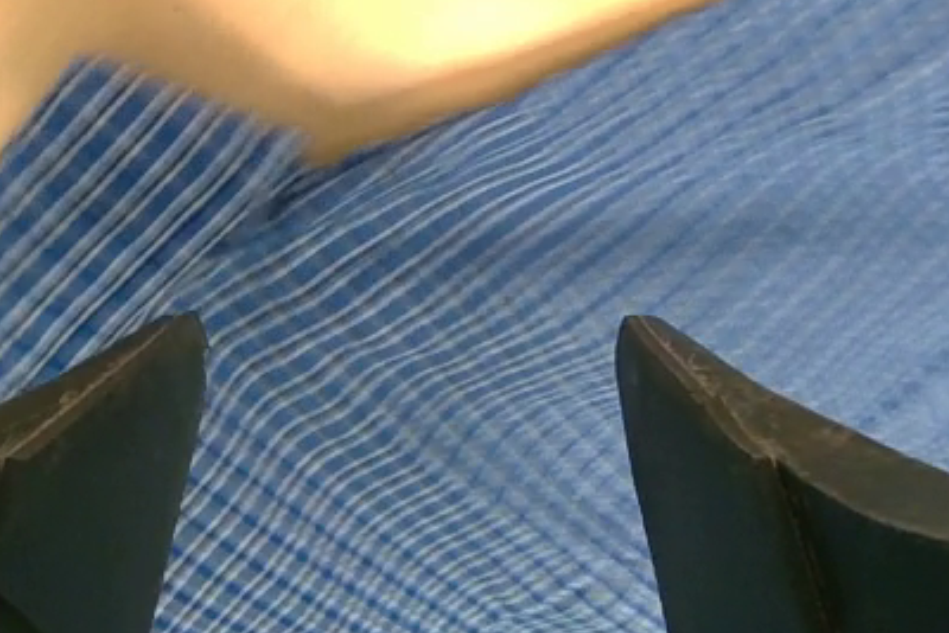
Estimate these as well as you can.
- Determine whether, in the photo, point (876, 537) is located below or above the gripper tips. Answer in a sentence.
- Point (876, 537) appears below the gripper tips in the photo.
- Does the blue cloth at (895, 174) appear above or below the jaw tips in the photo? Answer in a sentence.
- The blue cloth at (895, 174) appears above the jaw tips in the photo.
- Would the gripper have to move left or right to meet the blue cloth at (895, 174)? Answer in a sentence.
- With respect to the fingers, the blue cloth is located on the right.
